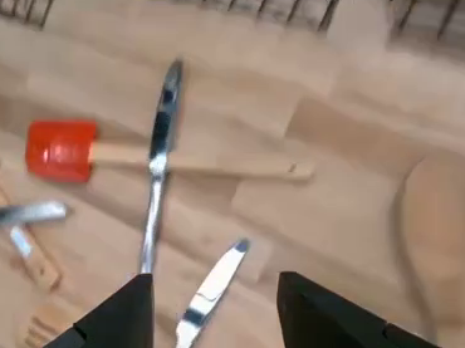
Would moving the gripper leftward in the image take it from the silver knife at [210, 292] toward the silver metal utensil at [6, 216]?
A: no B: yes
-> B
Approaching the silver metal utensil at [6, 216] to sweep it apart from the silver knife at [210, 292]: come at it from the right or left, in camera terms?
A: left B: right
-> B
